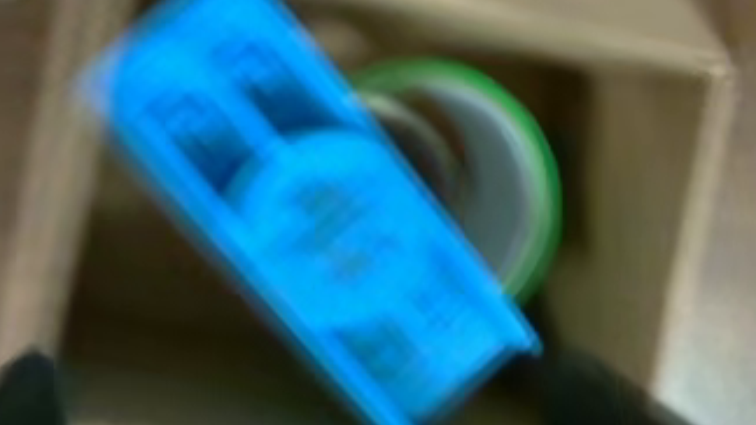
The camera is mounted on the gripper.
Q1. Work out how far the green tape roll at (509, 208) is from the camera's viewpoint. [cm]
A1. 26 cm

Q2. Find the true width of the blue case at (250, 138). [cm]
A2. 6 cm

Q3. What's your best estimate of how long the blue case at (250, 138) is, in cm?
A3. 15 cm

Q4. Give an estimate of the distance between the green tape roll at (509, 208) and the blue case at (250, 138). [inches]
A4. 4 in

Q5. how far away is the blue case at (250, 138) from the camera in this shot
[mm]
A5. 203 mm

